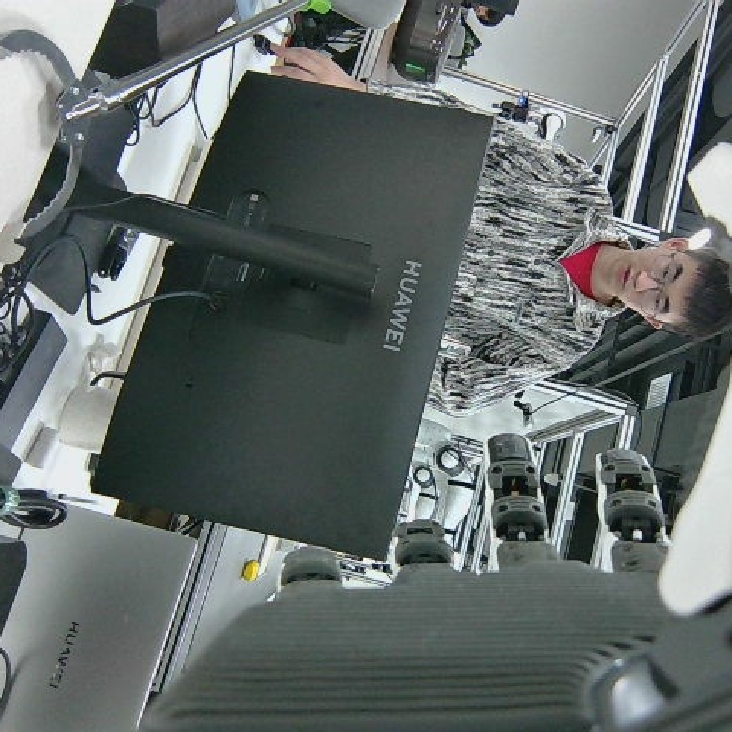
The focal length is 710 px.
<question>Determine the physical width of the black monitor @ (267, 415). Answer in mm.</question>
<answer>315 millimetres or so.</answer>
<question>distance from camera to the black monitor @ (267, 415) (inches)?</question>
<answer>Roughly 29.1 inches.</answer>
